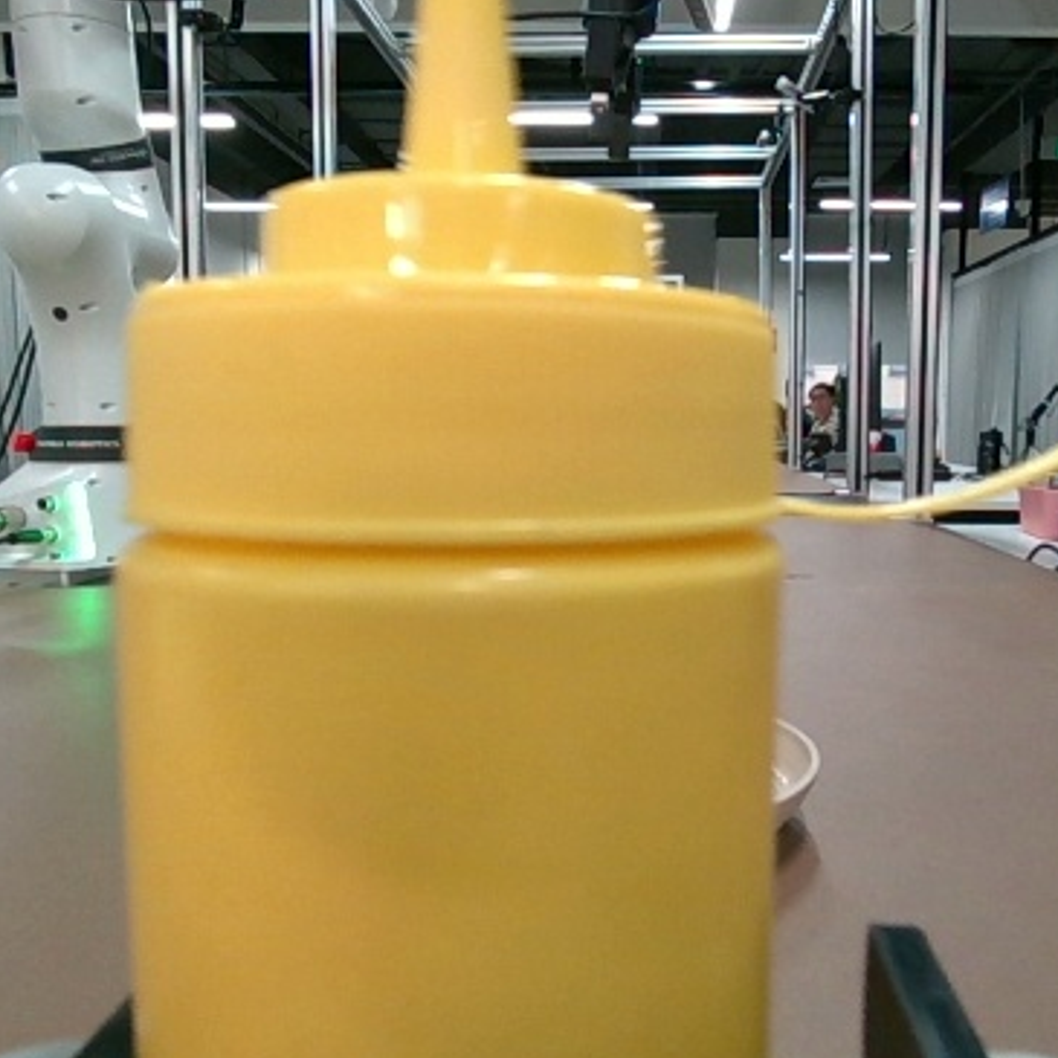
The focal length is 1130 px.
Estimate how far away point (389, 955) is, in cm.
8.6
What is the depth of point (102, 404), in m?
1.10
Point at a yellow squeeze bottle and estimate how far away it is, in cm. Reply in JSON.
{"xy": [447, 584], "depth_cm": 8.2}
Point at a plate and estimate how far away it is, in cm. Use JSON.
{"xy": [801, 781], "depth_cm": 41.2}
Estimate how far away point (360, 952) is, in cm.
8.6
